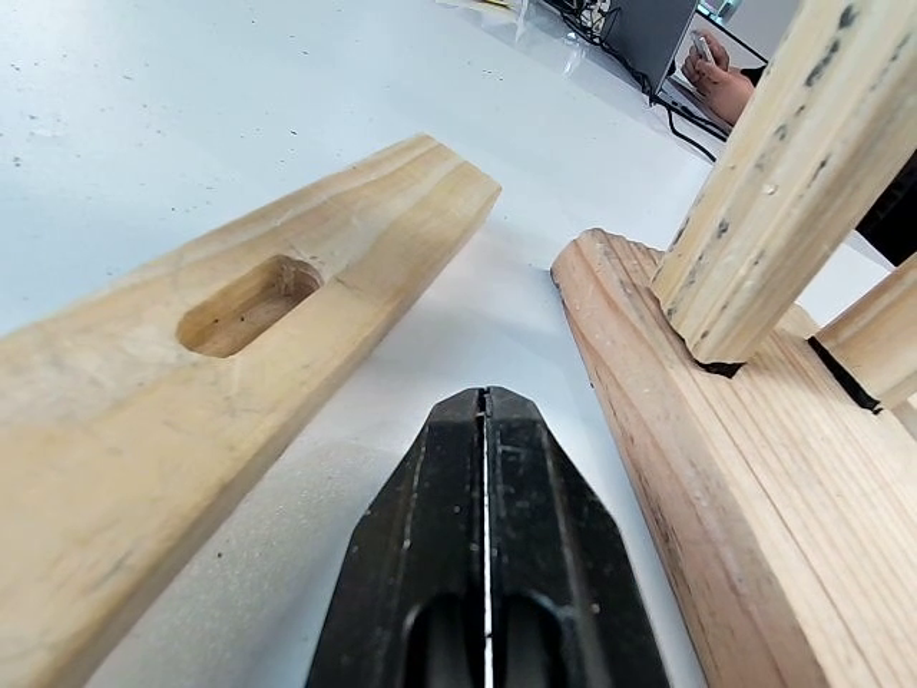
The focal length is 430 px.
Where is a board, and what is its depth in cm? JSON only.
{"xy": [154, 397], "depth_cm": 6.4}
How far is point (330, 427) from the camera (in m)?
0.095
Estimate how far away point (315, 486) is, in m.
0.086
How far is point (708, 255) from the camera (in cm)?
12.5
